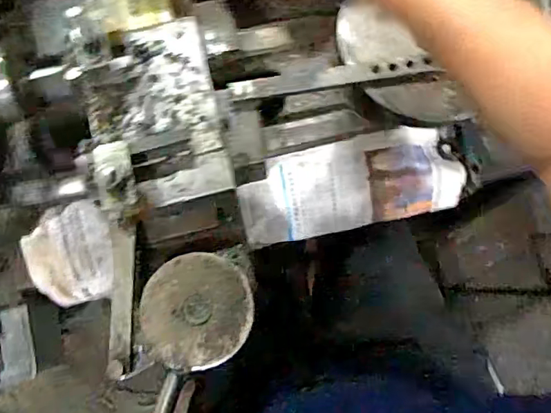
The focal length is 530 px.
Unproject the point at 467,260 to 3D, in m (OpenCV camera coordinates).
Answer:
(0.424, 0.118, 1.153)

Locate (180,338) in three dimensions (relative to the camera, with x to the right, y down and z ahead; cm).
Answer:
(-8.4, 11.7, 46.6)

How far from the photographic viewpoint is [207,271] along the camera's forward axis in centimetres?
47.5

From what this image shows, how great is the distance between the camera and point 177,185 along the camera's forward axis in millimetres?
468

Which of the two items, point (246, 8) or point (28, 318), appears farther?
point (28, 318)

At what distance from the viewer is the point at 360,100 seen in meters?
0.56

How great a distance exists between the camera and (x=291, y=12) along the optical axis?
0.59 meters

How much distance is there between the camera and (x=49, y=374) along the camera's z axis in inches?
31.26

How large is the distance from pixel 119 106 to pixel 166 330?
20.7 centimetres

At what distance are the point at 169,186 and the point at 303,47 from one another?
0.816 feet

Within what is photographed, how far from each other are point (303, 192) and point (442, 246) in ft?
2.03

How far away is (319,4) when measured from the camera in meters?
0.59

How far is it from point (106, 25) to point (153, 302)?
302 mm

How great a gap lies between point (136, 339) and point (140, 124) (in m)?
0.19

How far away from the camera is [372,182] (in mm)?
659

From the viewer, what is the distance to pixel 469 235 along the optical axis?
1144 millimetres

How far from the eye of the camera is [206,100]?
1.597ft

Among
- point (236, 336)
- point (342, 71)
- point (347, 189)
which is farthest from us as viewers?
point (347, 189)

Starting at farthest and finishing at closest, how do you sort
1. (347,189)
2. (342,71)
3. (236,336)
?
(347,189) → (342,71) → (236,336)

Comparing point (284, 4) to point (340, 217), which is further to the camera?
point (340, 217)

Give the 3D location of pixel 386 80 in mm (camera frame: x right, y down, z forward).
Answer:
(115, -131, 545)

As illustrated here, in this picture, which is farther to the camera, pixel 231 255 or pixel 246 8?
pixel 246 8

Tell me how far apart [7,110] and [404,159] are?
439mm
